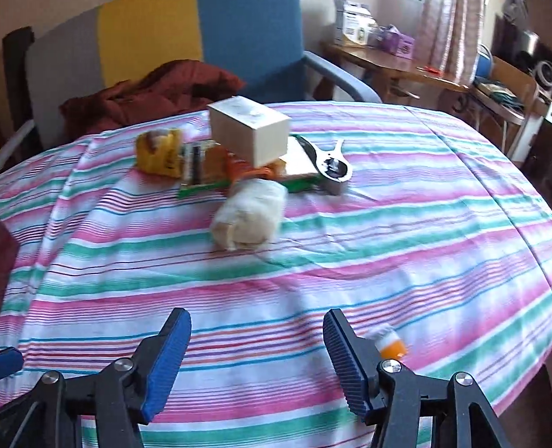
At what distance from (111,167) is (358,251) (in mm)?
343

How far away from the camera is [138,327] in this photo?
6.99 inches

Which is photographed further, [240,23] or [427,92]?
[427,92]

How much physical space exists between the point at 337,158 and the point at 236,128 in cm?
12.8

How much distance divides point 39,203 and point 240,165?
312 millimetres

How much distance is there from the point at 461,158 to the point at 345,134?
22.6cm

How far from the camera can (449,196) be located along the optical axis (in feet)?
1.01

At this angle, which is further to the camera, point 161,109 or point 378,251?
point 161,109

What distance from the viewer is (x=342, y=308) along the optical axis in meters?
0.20

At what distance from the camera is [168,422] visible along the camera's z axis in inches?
5.11

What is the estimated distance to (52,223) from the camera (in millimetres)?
250

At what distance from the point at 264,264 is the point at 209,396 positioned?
0.394 ft

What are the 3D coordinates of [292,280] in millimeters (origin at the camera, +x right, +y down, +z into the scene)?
(14, 46, 215)

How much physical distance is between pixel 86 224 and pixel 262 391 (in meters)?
0.23

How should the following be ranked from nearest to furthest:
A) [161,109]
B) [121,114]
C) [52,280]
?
1. [52,280]
2. [121,114]
3. [161,109]

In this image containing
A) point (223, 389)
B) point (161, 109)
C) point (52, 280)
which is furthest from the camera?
point (161, 109)

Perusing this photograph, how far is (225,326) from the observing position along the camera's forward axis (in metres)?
0.18

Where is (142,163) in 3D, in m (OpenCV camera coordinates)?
(-0.164, -0.078, 0.295)

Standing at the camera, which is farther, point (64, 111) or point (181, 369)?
point (64, 111)

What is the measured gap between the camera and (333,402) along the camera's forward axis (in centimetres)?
14.4

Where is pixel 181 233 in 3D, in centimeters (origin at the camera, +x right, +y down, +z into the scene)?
(-9.2, 0.9, 25.0)

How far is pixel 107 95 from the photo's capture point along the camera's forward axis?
508mm

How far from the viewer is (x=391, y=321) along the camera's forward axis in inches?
7.42
